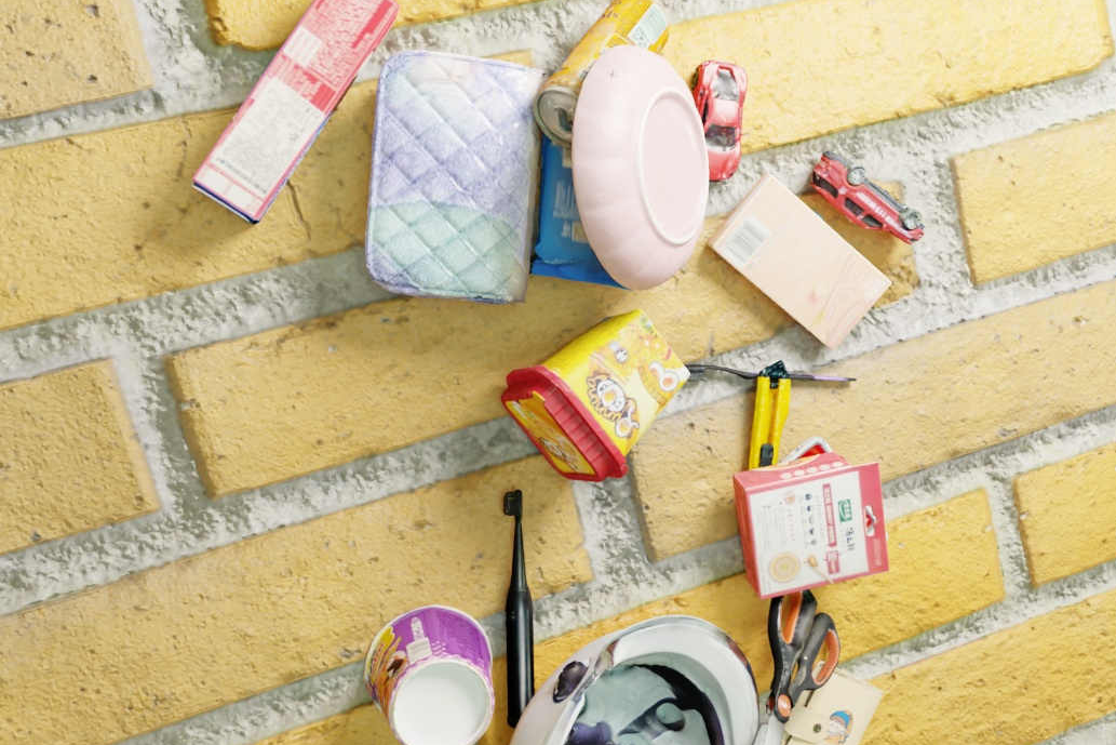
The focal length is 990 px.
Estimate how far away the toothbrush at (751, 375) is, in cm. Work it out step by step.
Opposite edges: (687, 370), (856, 379)
True span parallel to the image plane ≈ 15.8 cm
Span in the image = √((856 - 687)² + (379 - 370)²) = 169 px
Depth = focal length × true span / span in the image = 990 × 15.8 / 169 = 92.6 cm
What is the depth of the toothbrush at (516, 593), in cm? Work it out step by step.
Opposite edges: (516, 489), (520, 716)
True span parallel to the image plane ≈ 20.1 cm
Span in the image = √((520 - 516)² + (716 - 489)²) = 227 px
Depth = focal length × true span / span in the image = 990 × 20.1 / 227 = 87.7 cm
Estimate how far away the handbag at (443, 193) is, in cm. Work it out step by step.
Opposite edges: (455, 54), (455, 298)
True span parallel to the image plane ≈ 19.9 cm
Span in the image = 298 - 54 = 244 px
Depth = focal length × true span / span in the image = 990 × 19.9 / 244 = 80.7 cm
